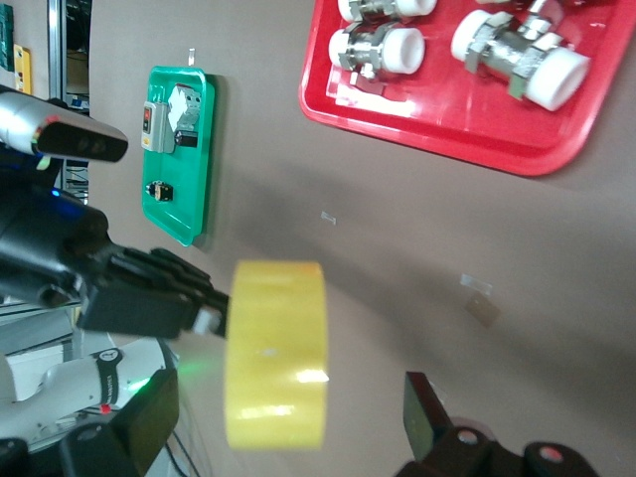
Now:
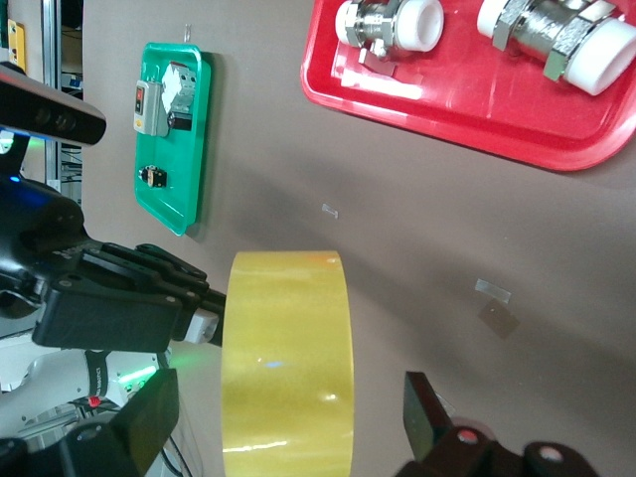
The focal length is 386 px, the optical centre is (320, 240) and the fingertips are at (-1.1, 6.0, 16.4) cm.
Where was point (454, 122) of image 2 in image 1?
[437, 135]
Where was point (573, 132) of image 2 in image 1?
[538, 142]
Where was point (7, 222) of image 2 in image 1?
[52, 229]
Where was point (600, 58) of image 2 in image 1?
[553, 80]
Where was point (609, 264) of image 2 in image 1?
[575, 256]
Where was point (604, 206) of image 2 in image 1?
[567, 205]
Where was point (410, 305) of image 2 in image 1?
[403, 301]
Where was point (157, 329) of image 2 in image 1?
[171, 321]
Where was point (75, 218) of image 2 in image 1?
[102, 226]
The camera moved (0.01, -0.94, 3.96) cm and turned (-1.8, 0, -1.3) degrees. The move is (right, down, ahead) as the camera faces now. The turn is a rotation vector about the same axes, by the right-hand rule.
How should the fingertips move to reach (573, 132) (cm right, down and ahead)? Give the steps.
In image 1: (538, 142)
Lens distortion: small
Without the rotation = (538, 142) rotated by (1.8, 0, 1.3) degrees = (542, 134)
Disparity in x = 542 - 573 = -31 px
Pixels from centre = 542 - 320 = 222 px
Depth = (focal length · move right - pixels from centre · move ahead) / disparity = (386 · 0.01 - 222 · 3.96) / (-31) = (3.86 - 879.12) / (-31) = -875.26 / (-31) = 28.2 cm
Right of the camera ≈ 18.8 cm
Down from the camera ≈ -8.0 cm
Offset = (right, down, depth) - fingertips = (18.8, -8.0, 28.2) - (-1.1, 6.0, 16.4) = (19.9, -14.0, 11.8) cm
If I closed now, would that point be between the fingertips? no
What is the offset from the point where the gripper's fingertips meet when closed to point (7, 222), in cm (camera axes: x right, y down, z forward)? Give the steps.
In image 1: (52, 229)
Lens distortion: small
Without the rotation = (52, 229) rotated by (1.8, 0, 1.3) degrees = (52, 211)
Disparity in x = 52 - 7 = 45 px
Pixels from centre = 52 - 320 = -268 px
Depth = (focal length · move right - pixels from centre · move ahead) / disparity = (386 · 0.01 - (-268) · 3.96) / 45 = (3.86 - (-1061.28)) / 45 = 1065.14 / 45 = 23.7 cm
Right of the camera ≈ -19.5 cm
Down from the camera ≈ -1.1 cm
Offset = (right, down, depth) - fingertips = (-19.5, -1.1, 23.7) - (-1.1, 6.0, 16.4) = (-18.4, -7.1, 7.3) cm
If I closed now, would that point be between the fingertips? no
